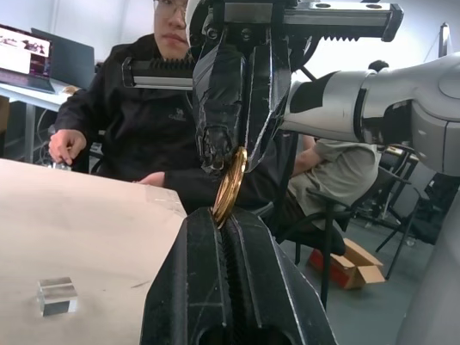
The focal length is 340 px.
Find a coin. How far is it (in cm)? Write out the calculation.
Pixel: (229, 187)
Opposite edges: (217, 224), (243, 146)
Size in the image = √((243 − 217)² + (224 − 146)²) = 82 px
Physical size ≈ 2.2 cm
Distance = focal length × physical size / size in the image = 340 × 2.2 / 82 = 9.1 cm
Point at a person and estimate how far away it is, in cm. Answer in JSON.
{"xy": [137, 119], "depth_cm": 89.6}
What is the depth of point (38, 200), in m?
0.47
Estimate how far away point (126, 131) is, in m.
0.92
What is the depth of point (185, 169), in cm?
84.6
